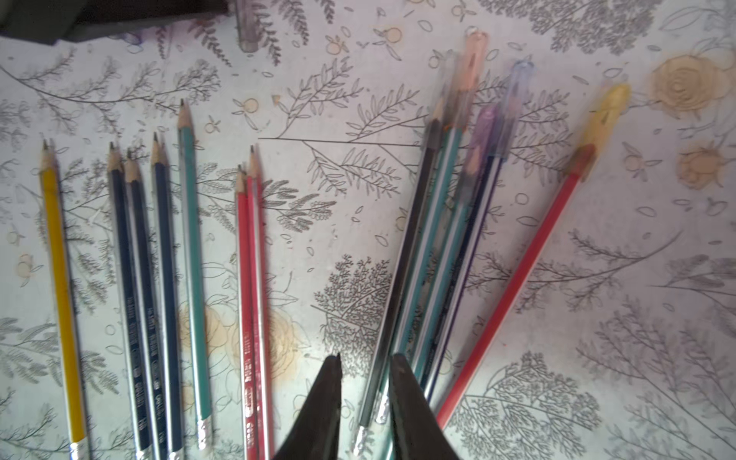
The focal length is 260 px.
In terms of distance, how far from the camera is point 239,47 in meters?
0.151

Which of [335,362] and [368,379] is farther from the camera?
[368,379]

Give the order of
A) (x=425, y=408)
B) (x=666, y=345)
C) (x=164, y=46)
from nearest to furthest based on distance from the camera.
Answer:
(x=425, y=408), (x=666, y=345), (x=164, y=46)

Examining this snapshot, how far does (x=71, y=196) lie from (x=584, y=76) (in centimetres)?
30.1

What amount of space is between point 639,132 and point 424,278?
128mm

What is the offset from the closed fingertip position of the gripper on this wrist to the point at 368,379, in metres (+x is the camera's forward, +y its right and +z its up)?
(0.042, 0.002, -0.025)

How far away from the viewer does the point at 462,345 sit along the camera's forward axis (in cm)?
13.6

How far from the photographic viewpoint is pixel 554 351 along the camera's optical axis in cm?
13.1

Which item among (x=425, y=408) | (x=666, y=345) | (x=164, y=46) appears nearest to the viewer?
(x=425, y=408)

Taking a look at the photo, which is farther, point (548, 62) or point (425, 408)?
point (548, 62)

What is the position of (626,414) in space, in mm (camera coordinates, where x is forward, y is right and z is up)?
(128, 130, -87)

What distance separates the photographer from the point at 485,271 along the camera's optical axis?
136 mm

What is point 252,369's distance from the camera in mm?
140

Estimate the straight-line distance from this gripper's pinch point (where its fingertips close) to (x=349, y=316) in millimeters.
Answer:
47

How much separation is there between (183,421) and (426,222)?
17.4 centimetres

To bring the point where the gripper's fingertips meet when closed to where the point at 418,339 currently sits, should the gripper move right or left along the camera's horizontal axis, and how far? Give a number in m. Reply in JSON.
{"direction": "right", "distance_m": 0.028}

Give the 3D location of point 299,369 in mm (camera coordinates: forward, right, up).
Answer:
(143, -36, -74)

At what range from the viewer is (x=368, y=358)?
141mm

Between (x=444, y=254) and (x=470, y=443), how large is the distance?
9.3 centimetres

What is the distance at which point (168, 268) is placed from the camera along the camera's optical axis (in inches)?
5.80

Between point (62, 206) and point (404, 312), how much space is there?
0.707ft

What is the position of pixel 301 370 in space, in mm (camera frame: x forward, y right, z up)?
(143, -34, -74)

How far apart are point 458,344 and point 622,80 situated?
152mm

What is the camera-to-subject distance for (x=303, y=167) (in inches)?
5.73

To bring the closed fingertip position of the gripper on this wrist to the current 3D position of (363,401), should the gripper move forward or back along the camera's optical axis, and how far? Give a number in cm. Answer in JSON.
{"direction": "forward", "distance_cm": 4.3}

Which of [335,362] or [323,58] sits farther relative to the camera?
[323,58]

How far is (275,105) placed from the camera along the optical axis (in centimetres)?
14.8
